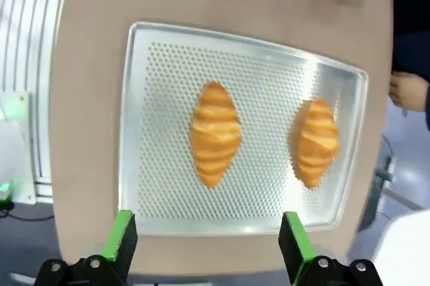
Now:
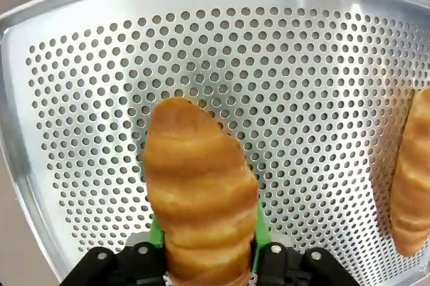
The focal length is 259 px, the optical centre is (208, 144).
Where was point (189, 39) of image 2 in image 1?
[224, 63]
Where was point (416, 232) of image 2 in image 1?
[312, 168]
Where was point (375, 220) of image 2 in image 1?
[291, 164]
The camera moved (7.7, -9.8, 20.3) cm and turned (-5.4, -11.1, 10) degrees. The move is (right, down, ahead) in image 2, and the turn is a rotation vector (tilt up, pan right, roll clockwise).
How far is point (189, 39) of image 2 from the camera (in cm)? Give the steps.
In image 1: (224, 63)
Lens distortion: too large to triangulate
Depth by eye ≈ 13.2 cm
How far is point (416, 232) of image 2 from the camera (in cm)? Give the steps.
In image 1: (312, 168)
Lens distortion: too large to triangulate
Depth by eye ≈ 14.3 cm
